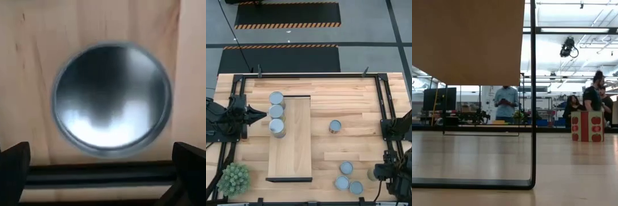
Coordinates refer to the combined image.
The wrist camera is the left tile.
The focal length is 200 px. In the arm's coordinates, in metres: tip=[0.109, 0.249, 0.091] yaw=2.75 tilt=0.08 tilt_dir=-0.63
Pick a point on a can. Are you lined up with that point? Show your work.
Can: at (112, 99)
Spot straight below the gripper: (103, 100)
Offset right in the image: about 0.009 m
Offset up in the image: about 0.000 m
Image right, in the arm's axes = (cos(yaw), sin(yaw)) = (cos(2.75), sin(2.75)) = (-0.924, 0.382)
Image up, in the arm's axes = (-sin(yaw), cos(yaw)) = (-0.382, -0.924)
Move = offset right * image right + offset up * image up = 0.009 * (-0.924, 0.382) + 0.000 * (-0.382, -0.924) = (-0.008, 0.003) m
Target = tip + move = (0.109, 0.249) + (-0.008, 0.003) = (0.101, 0.252) m
Length of the move = sqrt((-0.008)^2 + 0.003^2) = 0.009 m
Lined up (within 0.02 m)? 0.009 < 0.02, so yes
